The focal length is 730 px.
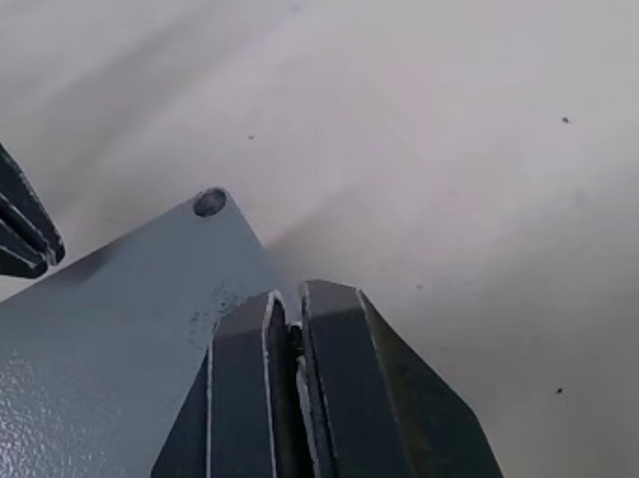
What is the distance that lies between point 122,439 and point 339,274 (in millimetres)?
90

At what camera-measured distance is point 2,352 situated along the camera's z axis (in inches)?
5.40

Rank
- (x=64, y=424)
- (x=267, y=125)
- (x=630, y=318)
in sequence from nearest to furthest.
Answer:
(x=64, y=424), (x=630, y=318), (x=267, y=125)

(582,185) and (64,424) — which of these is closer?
(64,424)

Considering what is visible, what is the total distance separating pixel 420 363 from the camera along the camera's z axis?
7.7cm

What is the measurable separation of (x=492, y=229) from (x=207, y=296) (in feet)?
0.31

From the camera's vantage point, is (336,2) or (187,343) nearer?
(187,343)

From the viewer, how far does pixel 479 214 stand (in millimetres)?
207

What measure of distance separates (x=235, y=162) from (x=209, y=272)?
0.319 ft

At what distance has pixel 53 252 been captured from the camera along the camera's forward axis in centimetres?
13.8

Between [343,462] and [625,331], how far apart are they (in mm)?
134

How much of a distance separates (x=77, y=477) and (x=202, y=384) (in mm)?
53

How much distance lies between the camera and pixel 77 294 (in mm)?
143

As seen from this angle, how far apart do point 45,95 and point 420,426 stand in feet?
0.80

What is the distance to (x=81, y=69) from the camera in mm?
279

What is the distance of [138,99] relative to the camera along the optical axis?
0.26m

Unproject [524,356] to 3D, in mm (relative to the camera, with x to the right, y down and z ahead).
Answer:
(48, 28, 177)

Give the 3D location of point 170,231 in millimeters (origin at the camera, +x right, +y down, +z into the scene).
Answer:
(-31, -2, 150)

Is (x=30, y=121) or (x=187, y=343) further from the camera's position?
(x=30, y=121)

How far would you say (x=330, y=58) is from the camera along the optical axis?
26.3 cm

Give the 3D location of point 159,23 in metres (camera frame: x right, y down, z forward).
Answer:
(-0.066, -0.088, 0.295)

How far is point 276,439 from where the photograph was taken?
67mm

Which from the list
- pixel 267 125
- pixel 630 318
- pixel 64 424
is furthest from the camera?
pixel 267 125
